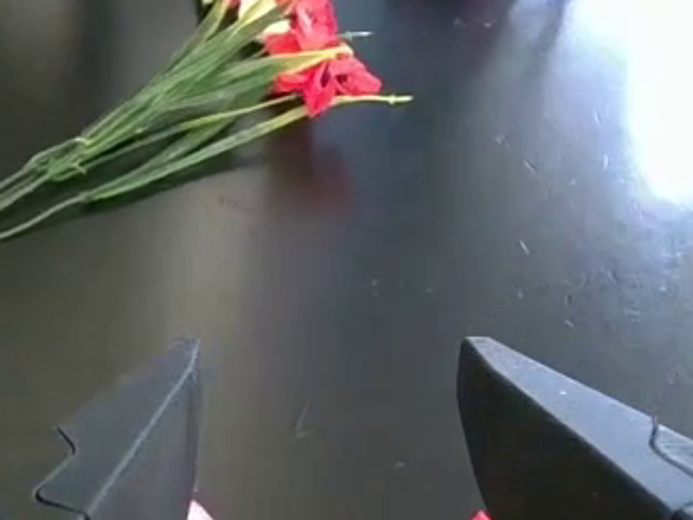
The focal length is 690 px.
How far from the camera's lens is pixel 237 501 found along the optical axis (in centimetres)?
22.4

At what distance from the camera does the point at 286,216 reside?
31.0cm

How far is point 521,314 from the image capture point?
299mm

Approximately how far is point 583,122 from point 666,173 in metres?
0.05

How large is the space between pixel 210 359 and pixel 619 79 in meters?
0.31

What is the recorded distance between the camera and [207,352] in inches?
10.13

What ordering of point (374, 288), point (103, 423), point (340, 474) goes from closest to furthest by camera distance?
point (103, 423) → point (340, 474) → point (374, 288)

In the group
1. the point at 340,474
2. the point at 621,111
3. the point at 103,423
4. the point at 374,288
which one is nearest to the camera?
the point at 103,423

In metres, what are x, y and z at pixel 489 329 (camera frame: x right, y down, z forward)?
(0.057, 0.028, 0.291)

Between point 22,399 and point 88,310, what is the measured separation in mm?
43

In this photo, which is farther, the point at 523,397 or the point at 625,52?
the point at 625,52

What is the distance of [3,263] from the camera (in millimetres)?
265

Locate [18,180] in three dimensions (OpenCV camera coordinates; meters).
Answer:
(-0.143, -0.035, 0.288)

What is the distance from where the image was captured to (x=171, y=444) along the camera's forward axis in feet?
0.26

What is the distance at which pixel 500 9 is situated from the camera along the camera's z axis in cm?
46.5

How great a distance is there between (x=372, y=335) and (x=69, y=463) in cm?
21.7

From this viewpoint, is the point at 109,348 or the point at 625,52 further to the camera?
the point at 625,52

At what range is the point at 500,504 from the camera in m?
0.10

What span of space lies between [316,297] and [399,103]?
14.3cm

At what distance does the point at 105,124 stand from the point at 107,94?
0.06 metres

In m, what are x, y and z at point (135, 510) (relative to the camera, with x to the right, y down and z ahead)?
(-0.021, 0.025, 0.066)

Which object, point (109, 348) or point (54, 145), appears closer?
point (109, 348)

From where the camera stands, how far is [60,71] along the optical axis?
342mm
